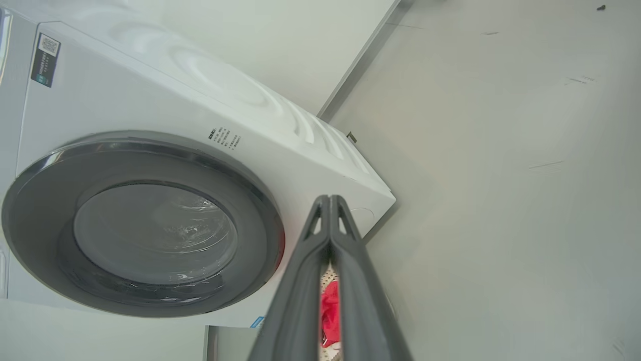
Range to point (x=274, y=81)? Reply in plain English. It's 94 centimeters away.
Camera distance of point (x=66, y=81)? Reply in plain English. I'd say 29 centimeters.
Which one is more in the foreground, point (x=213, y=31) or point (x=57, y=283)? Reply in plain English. Point (x=57, y=283).
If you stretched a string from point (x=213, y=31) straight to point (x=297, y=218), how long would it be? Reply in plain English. approx 74 centimeters
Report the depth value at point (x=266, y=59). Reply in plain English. Estimated at 89 centimeters.
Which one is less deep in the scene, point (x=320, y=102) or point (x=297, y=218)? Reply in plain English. Point (x=297, y=218) is closer.
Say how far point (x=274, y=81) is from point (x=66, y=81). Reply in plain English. About 73 centimeters.
